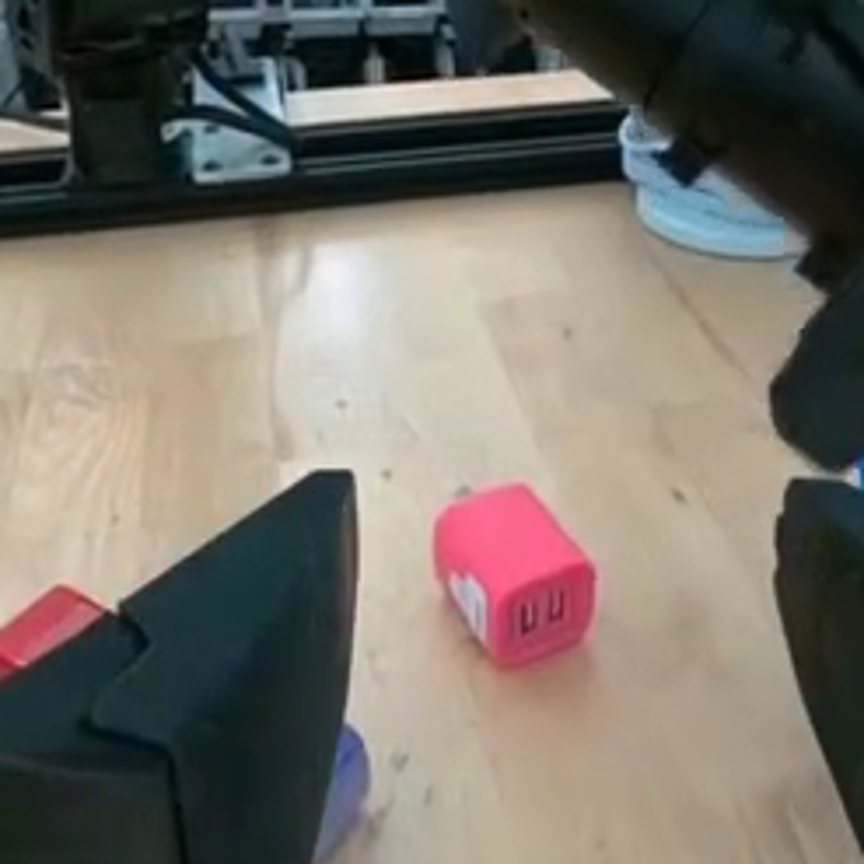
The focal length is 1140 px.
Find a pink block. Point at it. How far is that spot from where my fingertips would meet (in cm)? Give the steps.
Where the fingertips would meet: at (561, 506), depth ~ 10.9 cm
Pink block: at (512, 571), depth ~ 31.1 cm
Forward = object depth - fingertip depth = 31.1 - 10.9 = 20.2 cm
Right of the fingertips ~ 0.6 cm
Down from the fingertips ~ 5.2 cm
Distance = sqrt(forward**2 + right**2 + down**2) = sqrt(20.2**2 + 0.6**2 + 5.2**2) = 20.9 cm
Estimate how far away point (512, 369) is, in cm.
45.9
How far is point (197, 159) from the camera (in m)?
0.586
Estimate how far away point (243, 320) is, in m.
0.497
